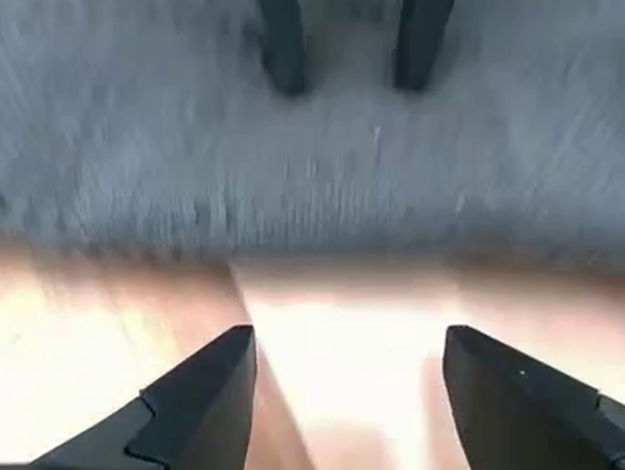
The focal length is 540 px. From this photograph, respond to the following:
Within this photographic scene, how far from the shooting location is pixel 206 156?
0.136 metres

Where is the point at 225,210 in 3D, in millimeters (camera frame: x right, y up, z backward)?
(-21, 6, -132)

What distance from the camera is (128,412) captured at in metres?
0.066

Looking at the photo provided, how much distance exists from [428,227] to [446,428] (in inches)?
1.79

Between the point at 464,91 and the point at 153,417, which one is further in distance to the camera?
the point at 464,91

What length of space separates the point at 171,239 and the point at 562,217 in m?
0.092

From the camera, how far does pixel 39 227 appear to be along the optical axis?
132mm

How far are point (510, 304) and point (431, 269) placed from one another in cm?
2.0

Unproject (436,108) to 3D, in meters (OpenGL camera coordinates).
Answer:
(0.031, 0.032, -0.139)

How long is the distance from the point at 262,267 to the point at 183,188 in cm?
2.8

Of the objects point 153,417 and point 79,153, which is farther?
point 79,153

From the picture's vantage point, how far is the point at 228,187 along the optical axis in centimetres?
13.3

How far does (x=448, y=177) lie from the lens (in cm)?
13.0

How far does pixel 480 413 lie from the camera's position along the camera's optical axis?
0.289 ft

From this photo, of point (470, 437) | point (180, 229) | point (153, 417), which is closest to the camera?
point (153, 417)

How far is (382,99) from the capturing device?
0.463 feet

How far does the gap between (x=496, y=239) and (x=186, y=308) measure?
0.076 meters

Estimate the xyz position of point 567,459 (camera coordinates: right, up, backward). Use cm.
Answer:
(3.1, -2.8, -6.5)

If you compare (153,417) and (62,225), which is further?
(62,225)

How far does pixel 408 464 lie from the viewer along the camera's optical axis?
0.116m

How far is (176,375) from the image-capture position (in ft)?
0.254

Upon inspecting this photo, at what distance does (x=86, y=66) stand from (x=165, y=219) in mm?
54

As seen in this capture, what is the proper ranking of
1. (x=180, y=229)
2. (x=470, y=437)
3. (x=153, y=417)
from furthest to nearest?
1. (x=180, y=229)
2. (x=470, y=437)
3. (x=153, y=417)
